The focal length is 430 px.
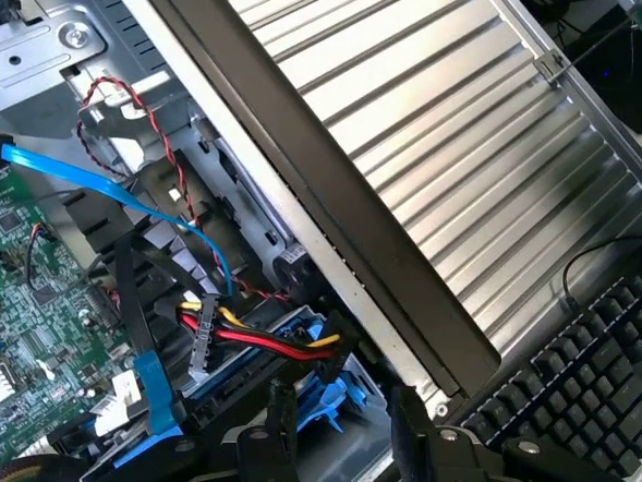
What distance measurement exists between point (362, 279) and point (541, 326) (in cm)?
28.9

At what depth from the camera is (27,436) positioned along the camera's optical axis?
10.63 inches

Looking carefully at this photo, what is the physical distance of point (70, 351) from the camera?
0.941 feet

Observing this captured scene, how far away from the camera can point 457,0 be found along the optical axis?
48.1 centimetres

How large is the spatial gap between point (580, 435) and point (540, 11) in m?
1.589

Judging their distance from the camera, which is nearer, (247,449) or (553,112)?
(247,449)

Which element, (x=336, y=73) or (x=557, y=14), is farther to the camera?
(x=557, y=14)

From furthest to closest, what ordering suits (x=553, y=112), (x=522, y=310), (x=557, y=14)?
1. (x=557, y=14)
2. (x=553, y=112)
3. (x=522, y=310)

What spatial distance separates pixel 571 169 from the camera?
0.459 metres

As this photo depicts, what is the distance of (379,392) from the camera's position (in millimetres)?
193

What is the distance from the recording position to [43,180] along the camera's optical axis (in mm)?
309

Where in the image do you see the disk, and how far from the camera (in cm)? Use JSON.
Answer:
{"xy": [309, 233], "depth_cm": 18.9}

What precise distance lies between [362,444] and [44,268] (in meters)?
0.245

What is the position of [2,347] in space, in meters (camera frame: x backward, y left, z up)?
(-0.277, 0.212, -0.071)

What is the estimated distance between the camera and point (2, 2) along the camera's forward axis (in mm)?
246

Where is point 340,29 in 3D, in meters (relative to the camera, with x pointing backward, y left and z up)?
(-0.433, -0.020, 0.214)

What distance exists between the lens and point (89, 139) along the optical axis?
9.69 inches

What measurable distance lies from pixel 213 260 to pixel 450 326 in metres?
0.131
